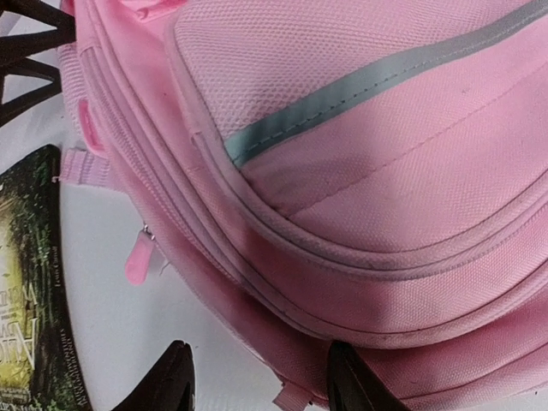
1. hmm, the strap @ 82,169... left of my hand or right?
left
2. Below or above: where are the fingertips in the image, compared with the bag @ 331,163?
Below.
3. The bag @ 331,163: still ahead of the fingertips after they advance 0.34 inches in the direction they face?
Yes.
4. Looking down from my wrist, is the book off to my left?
Yes.
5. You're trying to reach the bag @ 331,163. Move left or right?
right
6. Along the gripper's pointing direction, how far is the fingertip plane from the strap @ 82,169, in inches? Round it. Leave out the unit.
5
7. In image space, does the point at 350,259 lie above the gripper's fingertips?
Yes.
